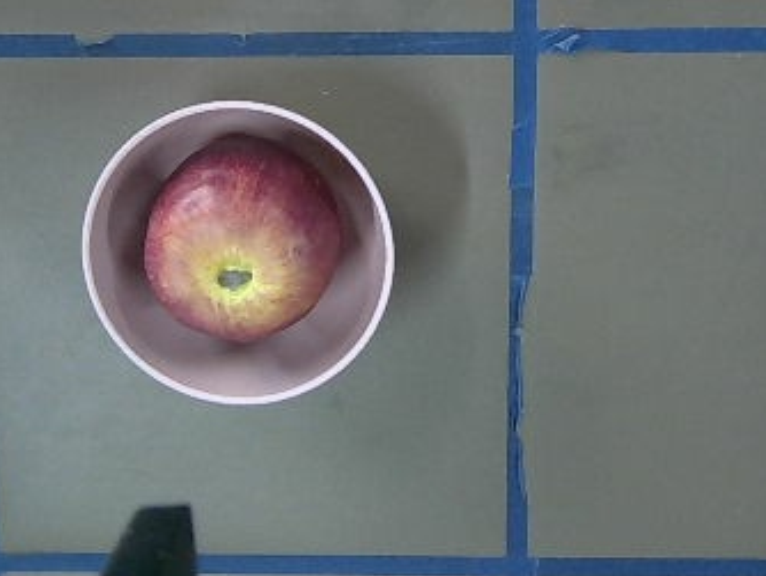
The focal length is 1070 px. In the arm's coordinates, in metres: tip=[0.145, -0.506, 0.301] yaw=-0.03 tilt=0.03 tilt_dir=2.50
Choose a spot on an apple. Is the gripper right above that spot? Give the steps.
Apple: pixel (241, 242)
Spot straight below the gripper: (486, 217)
Gap right in the picture: about -0.090 m
Gap up in the picture: about 0.003 m
Picture right, in the arm's axes = (cos(yaw), sin(yaw)) = (cos(-0.03), sin(-0.03)) = (1.000, -0.030)
Picture up, in the arm's axes = (-sin(yaw), cos(yaw)) = (0.030, 1.000)
Move = gap right * picture right + gap up * picture up = -0.090 * (1.000, -0.030) + 0.003 * (0.030, 1.000) = (-0.090, 0.006) m
New position = tip + move = (0.145, -0.506) + (-0.090, 0.006) = (0.055, -0.500) m
Distance to move = sqrt((-0.090)^2 + 0.006^2) = 0.090 m
Lined up (within 0.02 m)? 0.090 >= 0.02, so no
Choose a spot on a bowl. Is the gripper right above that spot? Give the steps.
Bowl: pixel (212, 368)
Spot straight below the gripper: (486, 217)
Gap right in the picture: about -0.111 m
Gap up in the picture: about -0.054 m
Picture right, in the arm's axes = (cos(yaw), sin(yaw)) = (cos(-0.03), sin(-0.03)) = (1.000, -0.030)
Picture up, in the arm's axes = (-sin(yaw), cos(yaw)) = (0.030, 1.000)
Move = gap right * picture right + gap up * picture up = -0.111 * (1.000, -0.030) + (-0.054) * (0.030, 1.000) = (-0.113, -0.051) m
New position = tip + move = (0.145, -0.506) + (-0.113, -0.051) = (0.032, -0.557) m
Distance to move = sqrt((-0.113)^2 + (-0.051)^2) = 0.124 m
Lined up (within 0.02 m)? 0.124 >= 0.02, so no
